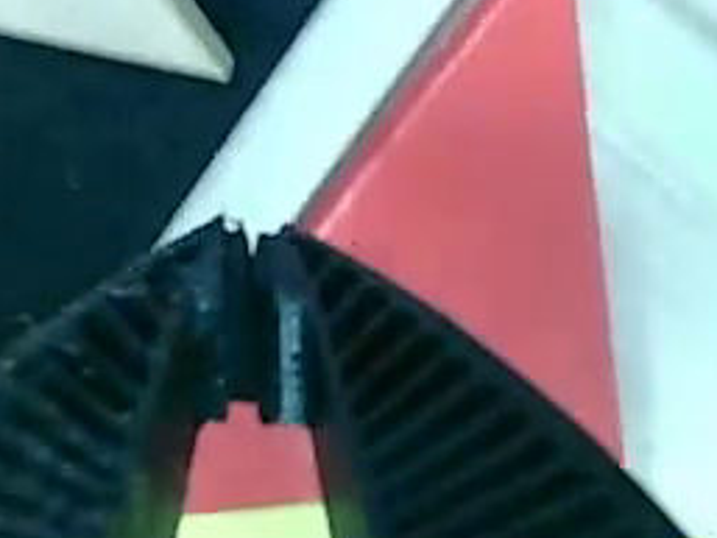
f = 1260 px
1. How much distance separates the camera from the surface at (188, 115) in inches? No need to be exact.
6 inches
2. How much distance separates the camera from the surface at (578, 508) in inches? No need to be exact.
4 inches
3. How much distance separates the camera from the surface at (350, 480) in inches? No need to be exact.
4 inches
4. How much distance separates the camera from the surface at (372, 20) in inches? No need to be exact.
6 inches
